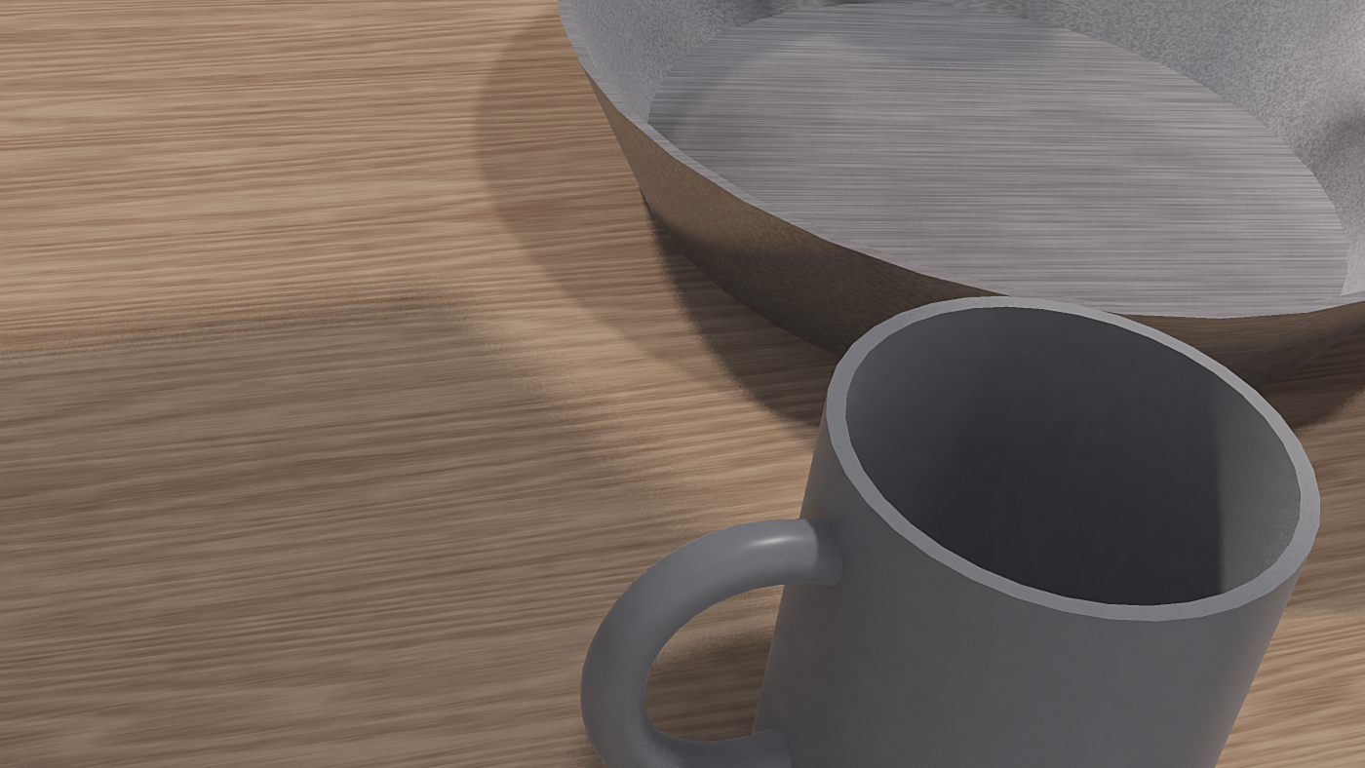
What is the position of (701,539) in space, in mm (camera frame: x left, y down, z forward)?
(-3, 23, 293)

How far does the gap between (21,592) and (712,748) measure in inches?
5.31

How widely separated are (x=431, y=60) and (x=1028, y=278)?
6.82 inches

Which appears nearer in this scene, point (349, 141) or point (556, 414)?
point (556, 414)

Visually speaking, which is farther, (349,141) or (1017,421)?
(349,141)

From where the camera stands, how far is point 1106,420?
34.1cm

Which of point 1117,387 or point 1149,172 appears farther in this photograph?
point 1149,172

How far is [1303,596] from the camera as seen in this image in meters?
0.410

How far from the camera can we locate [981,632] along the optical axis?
280 mm

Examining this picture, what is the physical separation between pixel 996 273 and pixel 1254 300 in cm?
6.5

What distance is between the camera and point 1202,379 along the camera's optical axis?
325 mm

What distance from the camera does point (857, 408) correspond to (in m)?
0.323

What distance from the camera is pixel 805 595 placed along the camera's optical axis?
0.311 metres

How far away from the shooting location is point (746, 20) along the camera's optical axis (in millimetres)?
569

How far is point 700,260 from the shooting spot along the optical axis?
18.45 inches

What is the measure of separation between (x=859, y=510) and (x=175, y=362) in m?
0.191

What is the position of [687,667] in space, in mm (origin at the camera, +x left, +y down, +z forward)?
(-1, 53, 371)
